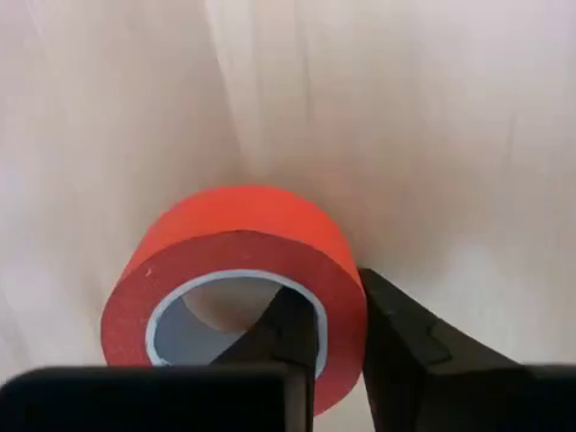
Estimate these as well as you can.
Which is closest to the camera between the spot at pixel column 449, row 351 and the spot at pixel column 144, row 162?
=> the spot at pixel column 449, row 351
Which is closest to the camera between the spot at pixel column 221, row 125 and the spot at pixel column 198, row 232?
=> the spot at pixel column 198, row 232
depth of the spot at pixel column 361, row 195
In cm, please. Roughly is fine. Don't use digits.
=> ten centimetres
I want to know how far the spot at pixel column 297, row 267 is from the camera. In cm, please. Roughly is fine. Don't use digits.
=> eight centimetres
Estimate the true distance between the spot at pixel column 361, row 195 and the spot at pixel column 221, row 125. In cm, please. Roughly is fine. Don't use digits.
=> four centimetres
